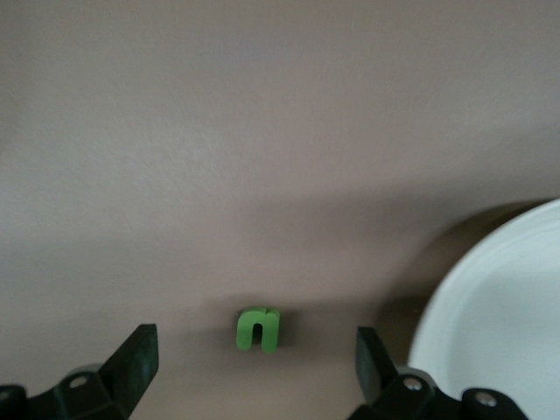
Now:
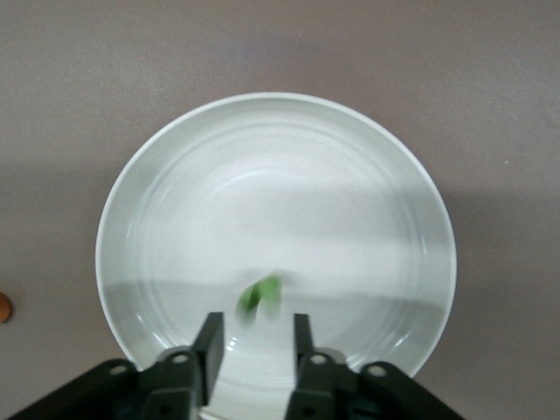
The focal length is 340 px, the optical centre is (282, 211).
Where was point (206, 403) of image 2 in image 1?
on the gripper
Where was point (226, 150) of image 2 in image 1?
[513, 252]
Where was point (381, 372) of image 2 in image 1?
on the gripper
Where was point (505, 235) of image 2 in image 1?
out of view
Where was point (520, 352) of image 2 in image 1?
out of view
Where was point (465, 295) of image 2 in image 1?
out of view
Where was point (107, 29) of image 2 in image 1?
[360, 153]
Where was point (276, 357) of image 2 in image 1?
out of view
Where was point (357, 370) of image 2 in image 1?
on the gripper
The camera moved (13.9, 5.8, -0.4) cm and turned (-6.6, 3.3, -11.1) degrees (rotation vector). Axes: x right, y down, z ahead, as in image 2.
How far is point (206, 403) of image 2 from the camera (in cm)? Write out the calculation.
In image 1: it moves with the camera, so can't triangulate
Depth ≈ 12.7 cm
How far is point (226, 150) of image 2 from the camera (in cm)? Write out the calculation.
In image 1: (513, 252)
Lens distortion: small
With the camera's turn undone = (513, 252) rotated by (6.6, -3.3, 11.1) degrees = (475, 252)
Parallax in x = 475 - 226 = 249 px
Pixels from centre = 475 - 282 = 193 px
Depth = (focal length · move right - pixels from centre · move ahead) / parallax = (340 · 13.9 - 193 · (-0.4)) / 249 = (4726 - (-77.2)) / 249 = 4803.2 / 249 = 19.3 cm
